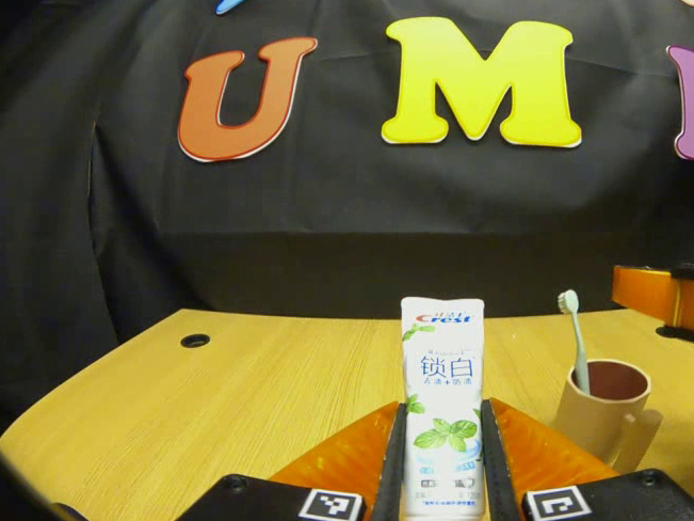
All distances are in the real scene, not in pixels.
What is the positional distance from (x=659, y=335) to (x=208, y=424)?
67.3 centimetres

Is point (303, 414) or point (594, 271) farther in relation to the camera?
point (594, 271)

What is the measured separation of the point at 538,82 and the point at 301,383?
0.645 meters

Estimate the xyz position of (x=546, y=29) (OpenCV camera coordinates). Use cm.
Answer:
(32.2, -49.9, 41.2)

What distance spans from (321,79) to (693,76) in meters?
0.768

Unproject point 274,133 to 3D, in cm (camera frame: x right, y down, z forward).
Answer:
(-13.9, -24.5, 55.5)

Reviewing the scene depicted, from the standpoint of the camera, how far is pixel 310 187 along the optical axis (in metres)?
0.559

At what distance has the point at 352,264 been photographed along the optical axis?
57.5 centimetres

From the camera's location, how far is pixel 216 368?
0.437 m

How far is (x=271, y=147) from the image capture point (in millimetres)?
559

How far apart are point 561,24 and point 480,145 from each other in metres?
0.355

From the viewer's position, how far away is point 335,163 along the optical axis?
0.548m

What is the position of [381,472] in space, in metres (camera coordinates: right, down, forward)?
(0.006, 0.077, 0.090)

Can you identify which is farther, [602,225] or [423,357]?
[602,225]

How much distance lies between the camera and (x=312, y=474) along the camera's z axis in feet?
0.295

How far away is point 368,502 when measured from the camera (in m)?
0.074

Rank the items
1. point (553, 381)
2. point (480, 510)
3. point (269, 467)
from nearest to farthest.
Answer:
point (480, 510) < point (269, 467) < point (553, 381)

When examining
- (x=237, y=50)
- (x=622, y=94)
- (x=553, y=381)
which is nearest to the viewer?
(x=553, y=381)

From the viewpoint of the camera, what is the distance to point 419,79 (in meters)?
0.496

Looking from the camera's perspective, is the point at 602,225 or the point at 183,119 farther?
the point at 183,119

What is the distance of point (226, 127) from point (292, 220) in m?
0.242

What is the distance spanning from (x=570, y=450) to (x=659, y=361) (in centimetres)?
42.6

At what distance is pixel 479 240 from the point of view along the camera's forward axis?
526mm
